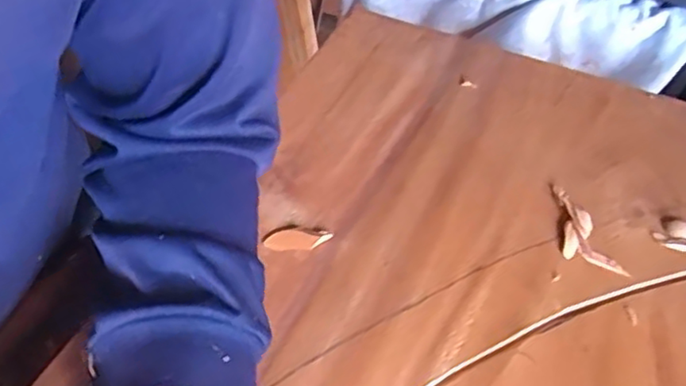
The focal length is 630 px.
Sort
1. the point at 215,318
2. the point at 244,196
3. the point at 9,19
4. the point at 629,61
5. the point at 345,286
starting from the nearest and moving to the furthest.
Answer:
the point at 9,19
the point at 215,318
the point at 244,196
the point at 345,286
the point at 629,61

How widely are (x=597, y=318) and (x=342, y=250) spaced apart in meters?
0.15

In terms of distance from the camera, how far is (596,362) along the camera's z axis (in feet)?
1.17

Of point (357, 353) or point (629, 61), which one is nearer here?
point (357, 353)

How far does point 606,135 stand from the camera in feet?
1.51

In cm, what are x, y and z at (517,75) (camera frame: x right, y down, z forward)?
(14.2, -9.7, 50.9)

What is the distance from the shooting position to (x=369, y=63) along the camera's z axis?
1.712 feet

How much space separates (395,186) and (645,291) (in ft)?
0.55

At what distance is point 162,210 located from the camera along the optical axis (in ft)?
1.04

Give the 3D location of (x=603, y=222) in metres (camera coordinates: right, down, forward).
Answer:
(0.167, 0.018, 0.413)

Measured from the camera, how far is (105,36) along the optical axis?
0.29m

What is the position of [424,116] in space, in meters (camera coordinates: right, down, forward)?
(0.062, -0.060, 0.482)

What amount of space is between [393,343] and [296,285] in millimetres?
67

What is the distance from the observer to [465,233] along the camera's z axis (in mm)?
414

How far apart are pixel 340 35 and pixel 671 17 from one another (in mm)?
309

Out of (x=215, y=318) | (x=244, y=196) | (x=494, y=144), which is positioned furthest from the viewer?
(x=494, y=144)

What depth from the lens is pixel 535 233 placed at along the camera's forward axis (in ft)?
1.35

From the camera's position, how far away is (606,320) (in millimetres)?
373

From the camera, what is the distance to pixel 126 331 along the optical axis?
29.4 centimetres

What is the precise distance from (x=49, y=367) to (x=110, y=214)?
93 mm

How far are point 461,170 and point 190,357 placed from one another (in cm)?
24.0

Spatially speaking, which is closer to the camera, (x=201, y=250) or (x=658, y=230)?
(x=201, y=250)
